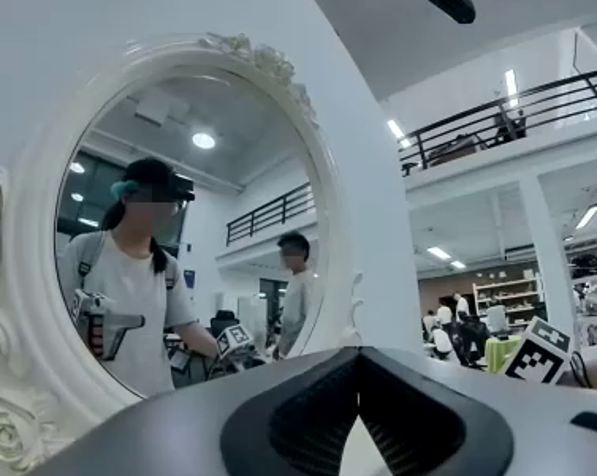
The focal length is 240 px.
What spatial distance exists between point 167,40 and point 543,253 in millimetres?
3003

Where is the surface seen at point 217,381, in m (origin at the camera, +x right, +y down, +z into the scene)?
(-0.031, 0.051, 0.080)

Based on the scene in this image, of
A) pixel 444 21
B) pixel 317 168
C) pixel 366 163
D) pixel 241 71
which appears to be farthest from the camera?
pixel 444 21

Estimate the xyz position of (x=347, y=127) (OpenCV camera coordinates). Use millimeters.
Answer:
(146, -354, 701)

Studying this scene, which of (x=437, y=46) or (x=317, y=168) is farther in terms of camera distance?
(x=437, y=46)

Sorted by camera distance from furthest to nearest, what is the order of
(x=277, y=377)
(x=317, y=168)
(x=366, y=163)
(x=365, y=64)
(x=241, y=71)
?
1. (x=365, y=64)
2. (x=366, y=163)
3. (x=317, y=168)
4. (x=241, y=71)
5. (x=277, y=377)

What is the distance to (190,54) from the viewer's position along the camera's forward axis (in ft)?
1.073

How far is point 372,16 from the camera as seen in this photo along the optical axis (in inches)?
102.47

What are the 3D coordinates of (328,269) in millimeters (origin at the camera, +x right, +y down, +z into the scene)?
(62, 67, 500)

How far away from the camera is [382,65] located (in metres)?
3.241

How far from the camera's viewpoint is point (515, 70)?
2499mm

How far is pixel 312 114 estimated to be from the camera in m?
0.512

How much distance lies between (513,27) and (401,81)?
6.834 ft

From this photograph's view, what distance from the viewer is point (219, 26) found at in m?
0.370

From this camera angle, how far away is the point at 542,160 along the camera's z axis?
5.566 ft

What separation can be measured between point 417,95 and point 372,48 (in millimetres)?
1208

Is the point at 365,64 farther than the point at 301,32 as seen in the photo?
Yes

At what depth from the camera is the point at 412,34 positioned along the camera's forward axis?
265.2cm

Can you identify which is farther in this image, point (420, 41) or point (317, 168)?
point (420, 41)

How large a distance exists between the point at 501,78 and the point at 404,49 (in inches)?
76.27

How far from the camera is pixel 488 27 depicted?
2072 millimetres

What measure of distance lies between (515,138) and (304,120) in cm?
315.3

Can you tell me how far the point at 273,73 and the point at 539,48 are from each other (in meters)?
4.930
